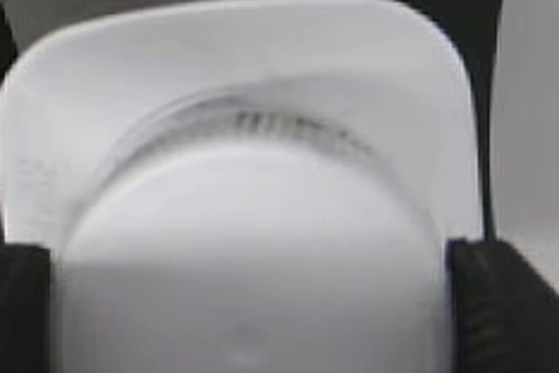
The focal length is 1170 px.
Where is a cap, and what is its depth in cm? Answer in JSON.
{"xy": [240, 357], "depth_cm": 10.9}
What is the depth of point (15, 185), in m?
0.136
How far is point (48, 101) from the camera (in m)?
0.134
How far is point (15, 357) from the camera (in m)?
0.101
